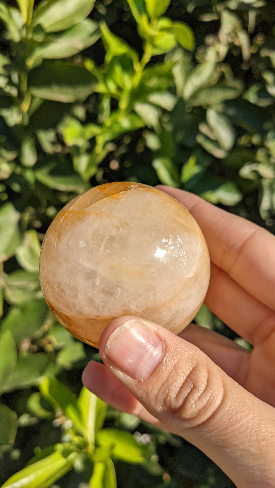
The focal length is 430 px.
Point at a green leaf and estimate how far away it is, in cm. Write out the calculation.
Pixel: (66, 43)
Opposite edges: (27, 62), (97, 27)
Span in pixels = √((97 − 27)² + (62 − 27)²) = 78 px
Actual span ≈ 5.5 cm
Distance from the camera = focal length × actual span / span in pixels = 430 × 5.5 / 78 = 30.3 cm
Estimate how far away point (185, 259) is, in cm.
26.6
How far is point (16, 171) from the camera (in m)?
0.341
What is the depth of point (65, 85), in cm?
30.4
